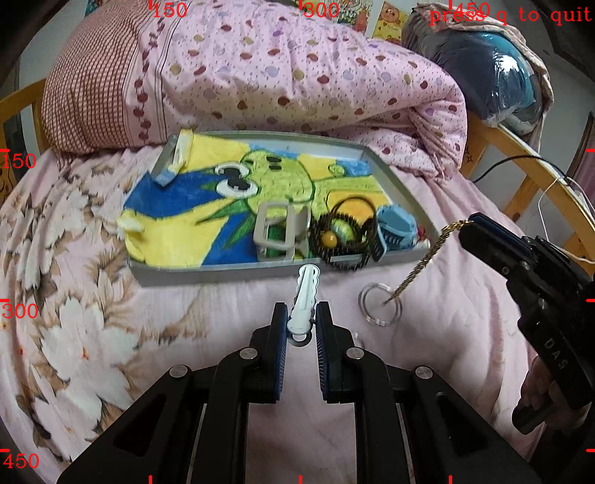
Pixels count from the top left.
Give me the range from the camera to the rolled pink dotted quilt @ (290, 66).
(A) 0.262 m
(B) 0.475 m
(A) 0.262 m
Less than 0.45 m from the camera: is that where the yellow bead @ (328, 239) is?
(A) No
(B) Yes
(B) Yes
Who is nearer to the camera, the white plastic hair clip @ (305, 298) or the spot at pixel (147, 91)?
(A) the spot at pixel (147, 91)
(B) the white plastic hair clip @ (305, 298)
(B) the white plastic hair clip @ (305, 298)
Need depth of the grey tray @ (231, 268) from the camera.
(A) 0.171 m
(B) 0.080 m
(A) 0.171 m
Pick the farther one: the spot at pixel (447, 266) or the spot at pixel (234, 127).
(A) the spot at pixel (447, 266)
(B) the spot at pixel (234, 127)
(B) the spot at pixel (234, 127)
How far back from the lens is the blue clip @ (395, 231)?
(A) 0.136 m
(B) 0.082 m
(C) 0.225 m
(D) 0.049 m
(C) 0.225 m
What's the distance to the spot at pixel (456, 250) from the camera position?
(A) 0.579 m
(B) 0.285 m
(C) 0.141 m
(B) 0.285 m
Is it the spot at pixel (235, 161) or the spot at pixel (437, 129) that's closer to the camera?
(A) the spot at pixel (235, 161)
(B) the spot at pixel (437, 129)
(A) the spot at pixel (235, 161)
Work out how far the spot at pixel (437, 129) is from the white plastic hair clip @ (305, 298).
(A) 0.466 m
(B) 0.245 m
(A) 0.466 m
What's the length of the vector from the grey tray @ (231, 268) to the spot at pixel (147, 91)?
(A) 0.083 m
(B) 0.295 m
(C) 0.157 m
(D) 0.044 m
(B) 0.295 m
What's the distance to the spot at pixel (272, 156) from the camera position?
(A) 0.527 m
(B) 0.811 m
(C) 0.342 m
(C) 0.342 m
